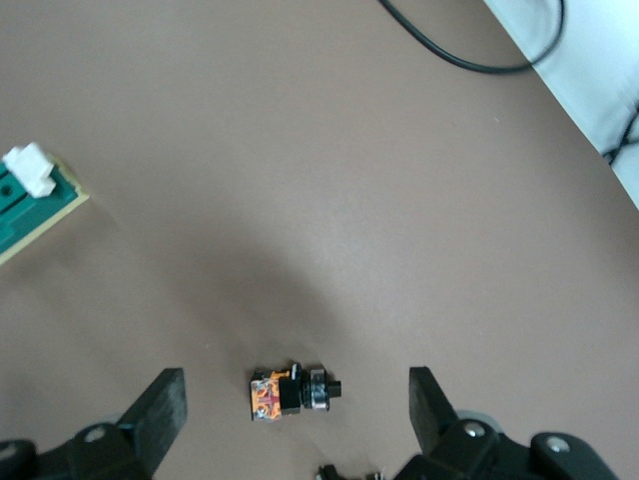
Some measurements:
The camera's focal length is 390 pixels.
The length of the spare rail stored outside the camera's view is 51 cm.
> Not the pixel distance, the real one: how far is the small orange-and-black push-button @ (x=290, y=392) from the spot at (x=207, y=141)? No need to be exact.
Approx. 0.23 meters.
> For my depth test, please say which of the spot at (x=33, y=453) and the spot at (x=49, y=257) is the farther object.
The spot at (x=49, y=257).
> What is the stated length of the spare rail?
The stated length of the spare rail is 51 cm.
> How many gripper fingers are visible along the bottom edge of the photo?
Two gripper fingers.
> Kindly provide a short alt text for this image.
A robot gripper is positioned above a greyish-brown surface holding a few small parts and a dark cable.
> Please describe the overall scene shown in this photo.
The photo shows a plain, greyish-brown surface viewed from above, with two black gripper fingers at the bottom edge and a small component with an orange patterned section lying between them. A green item with a white piece on it is partly visible at the left. A dark cable curves across the top right, near a pale surface.
